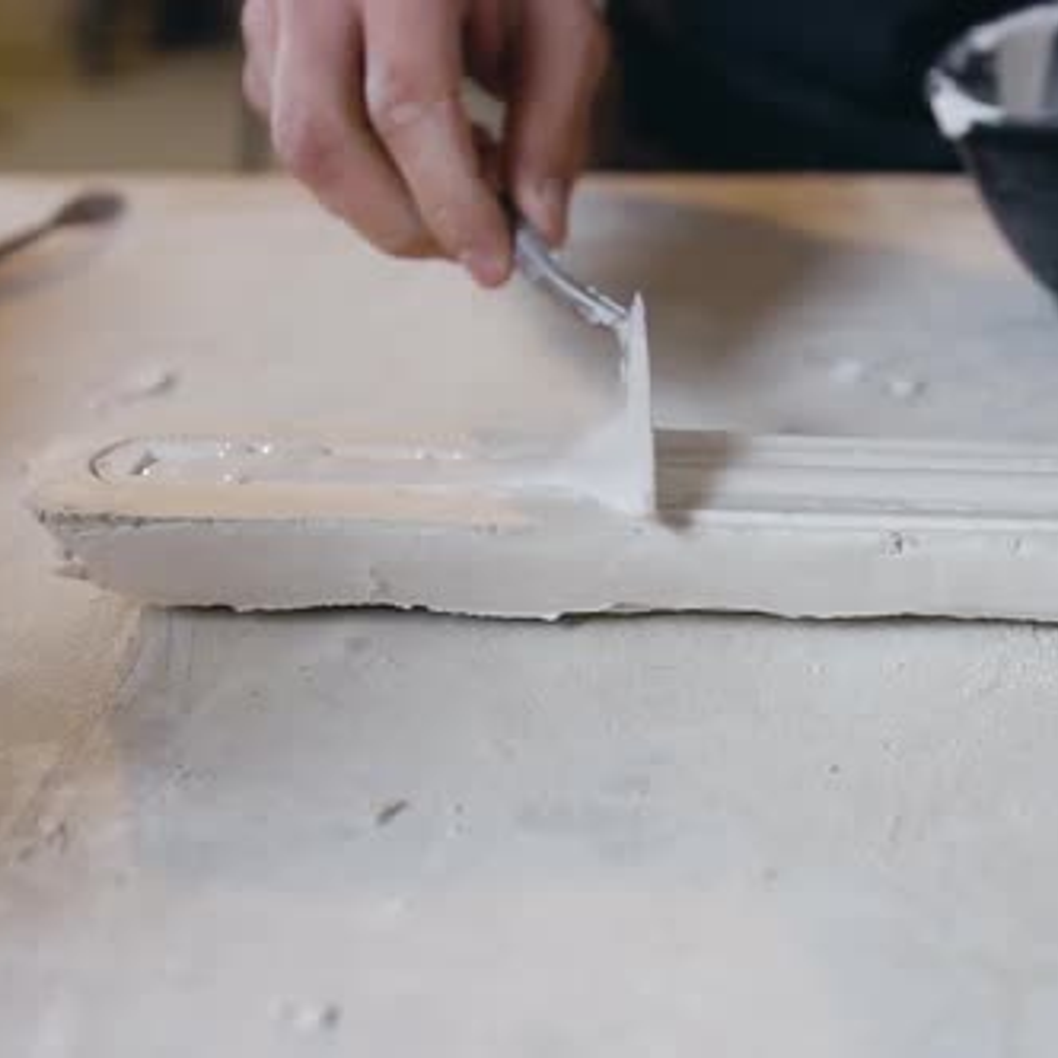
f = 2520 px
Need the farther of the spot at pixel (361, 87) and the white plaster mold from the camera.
Looks like the spot at pixel (361, 87).
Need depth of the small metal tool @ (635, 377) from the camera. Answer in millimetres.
The depth is 721 millimetres.
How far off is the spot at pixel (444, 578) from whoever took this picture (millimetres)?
Its depth is about 718 millimetres.
